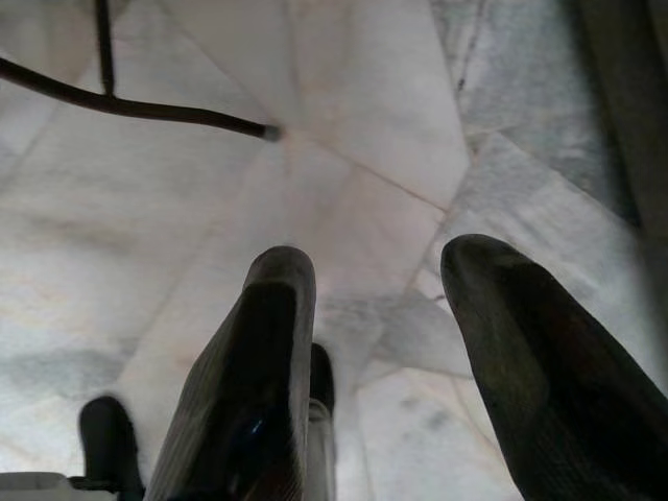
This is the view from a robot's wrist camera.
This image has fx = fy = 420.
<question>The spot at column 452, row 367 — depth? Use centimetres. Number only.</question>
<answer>64.4</answer>
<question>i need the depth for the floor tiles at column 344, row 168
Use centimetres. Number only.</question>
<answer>68.4</answer>
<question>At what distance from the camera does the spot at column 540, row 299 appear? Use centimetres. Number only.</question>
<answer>6.8</answer>
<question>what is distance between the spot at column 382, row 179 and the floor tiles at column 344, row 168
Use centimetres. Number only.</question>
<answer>6.3</answer>
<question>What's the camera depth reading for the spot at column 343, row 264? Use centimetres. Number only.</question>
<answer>66.4</answer>
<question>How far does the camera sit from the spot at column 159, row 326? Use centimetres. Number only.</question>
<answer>65.0</answer>
